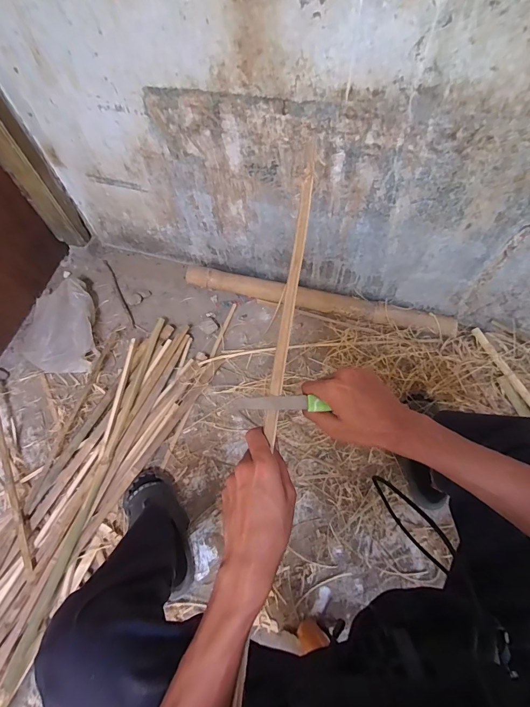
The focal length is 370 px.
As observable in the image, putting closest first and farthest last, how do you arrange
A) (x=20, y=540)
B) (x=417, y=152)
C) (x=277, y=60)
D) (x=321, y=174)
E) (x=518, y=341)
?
(x=277, y=60)
(x=417, y=152)
(x=321, y=174)
(x=20, y=540)
(x=518, y=341)

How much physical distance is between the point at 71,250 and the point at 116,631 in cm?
132.4

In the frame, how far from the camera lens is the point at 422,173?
757 mm

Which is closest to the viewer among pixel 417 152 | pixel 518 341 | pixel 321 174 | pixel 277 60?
pixel 277 60

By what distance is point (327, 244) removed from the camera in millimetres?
1020

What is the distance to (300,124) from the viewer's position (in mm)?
740

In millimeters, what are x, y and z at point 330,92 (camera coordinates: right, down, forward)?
(121, -480, 673)

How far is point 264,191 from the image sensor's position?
0.922 metres

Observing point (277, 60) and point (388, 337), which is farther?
point (388, 337)

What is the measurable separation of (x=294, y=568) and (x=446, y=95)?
1.026m

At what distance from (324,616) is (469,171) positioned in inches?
39.90

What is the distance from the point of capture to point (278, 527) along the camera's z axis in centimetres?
37.0

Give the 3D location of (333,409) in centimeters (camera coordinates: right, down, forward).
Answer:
(8.1, 6.7, 43.6)

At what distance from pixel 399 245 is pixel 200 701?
94.6cm

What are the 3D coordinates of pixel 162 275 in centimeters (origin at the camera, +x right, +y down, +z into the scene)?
(-36.7, -28.1, 130.7)

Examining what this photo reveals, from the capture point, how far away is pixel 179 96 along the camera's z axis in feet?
2.527

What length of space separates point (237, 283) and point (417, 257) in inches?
21.72

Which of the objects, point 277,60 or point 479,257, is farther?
point 479,257

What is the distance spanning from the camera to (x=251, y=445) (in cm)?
41.4

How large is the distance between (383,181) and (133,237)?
2.822ft

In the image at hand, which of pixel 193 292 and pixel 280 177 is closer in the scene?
pixel 280 177

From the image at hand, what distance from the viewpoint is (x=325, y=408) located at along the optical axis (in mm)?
440

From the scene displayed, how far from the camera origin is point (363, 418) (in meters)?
0.421
